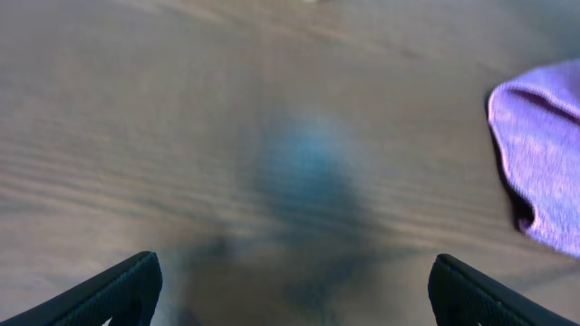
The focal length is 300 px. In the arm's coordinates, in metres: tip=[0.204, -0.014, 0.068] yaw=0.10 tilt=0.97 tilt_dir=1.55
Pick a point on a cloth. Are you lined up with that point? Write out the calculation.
Cloth: pixel (535, 102)
Going straight down, the gripper lands at: (263, 291)
Error right in the picture ≈ 0.245 m
Error up in the picture ≈ 0.168 m
Picture right, in the arm's axes = (cos(yaw), sin(yaw)) = (cos(0.10), sin(0.10)) = (0.995, 0.100)
Picture up, in the arm's axes = (-sin(yaw), cos(yaw)) = (-0.100, 0.995)
Move = error right × picture right + error up × picture up = 0.245 × (0.995, 0.100) + 0.168 × (-0.100, 0.995) = (0.227, 0.192) m
Goal = tip + move = (0.204, -0.014) + (0.227, 0.192) = (0.431, 0.178) m
Distance to move = √(0.227² + 0.192²) = 0.297 m
Lined up (within 0.02 m)? 0.297 ≥ 0.02, so no
